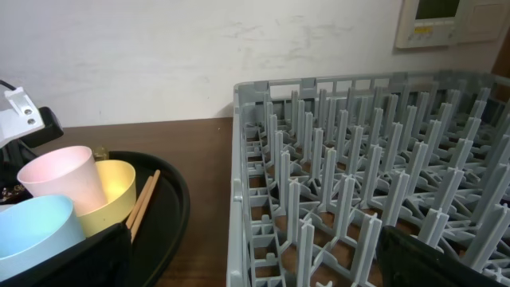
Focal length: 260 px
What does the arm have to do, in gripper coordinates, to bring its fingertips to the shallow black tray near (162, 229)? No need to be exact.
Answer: 113 millimetres left, then 160 millimetres down, then 173 millimetres forward
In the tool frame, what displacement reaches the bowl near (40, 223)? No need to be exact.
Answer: 213 millimetres left, then 109 millimetres down, then 126 millimetres forward
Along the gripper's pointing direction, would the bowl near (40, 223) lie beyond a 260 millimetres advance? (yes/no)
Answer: No
